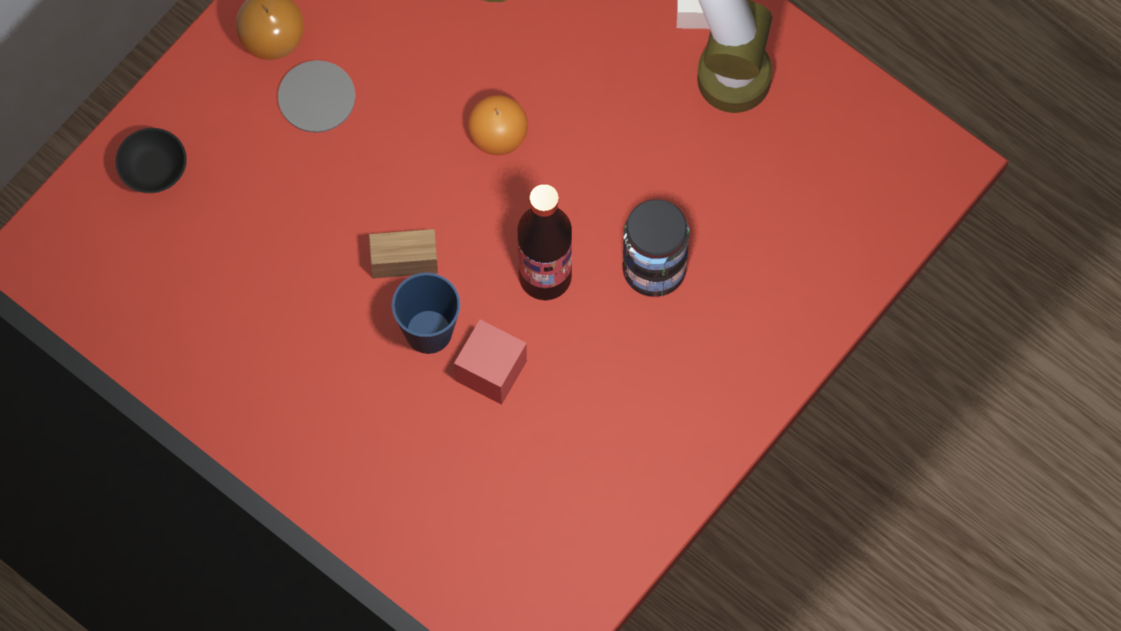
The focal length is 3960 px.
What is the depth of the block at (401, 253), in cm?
438.0
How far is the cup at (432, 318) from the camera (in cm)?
437.1
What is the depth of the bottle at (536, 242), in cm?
433.4
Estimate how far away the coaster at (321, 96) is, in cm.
452.6
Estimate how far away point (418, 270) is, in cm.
445.1
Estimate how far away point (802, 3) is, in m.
5.31
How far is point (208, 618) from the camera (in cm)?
433.9
